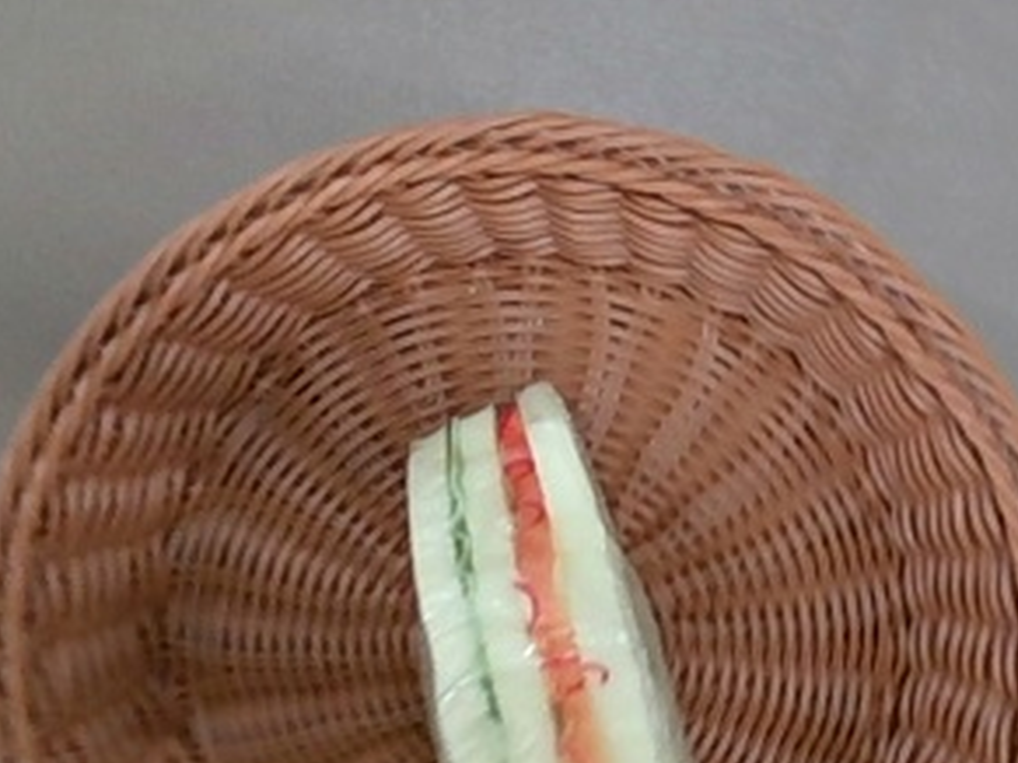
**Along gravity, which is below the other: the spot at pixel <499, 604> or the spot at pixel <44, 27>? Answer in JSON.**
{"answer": "spot at pixel <44, 27>"}

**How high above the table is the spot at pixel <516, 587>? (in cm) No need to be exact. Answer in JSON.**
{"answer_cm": 7}

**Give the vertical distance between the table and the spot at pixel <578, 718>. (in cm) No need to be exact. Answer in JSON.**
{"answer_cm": 10}

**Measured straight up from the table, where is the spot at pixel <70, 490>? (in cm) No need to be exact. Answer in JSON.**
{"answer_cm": 4}

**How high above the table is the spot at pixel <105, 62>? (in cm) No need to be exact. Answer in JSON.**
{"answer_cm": 0}

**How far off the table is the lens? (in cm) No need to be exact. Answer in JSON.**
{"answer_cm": 40}

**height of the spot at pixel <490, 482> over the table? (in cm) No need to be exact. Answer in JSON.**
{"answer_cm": 5}

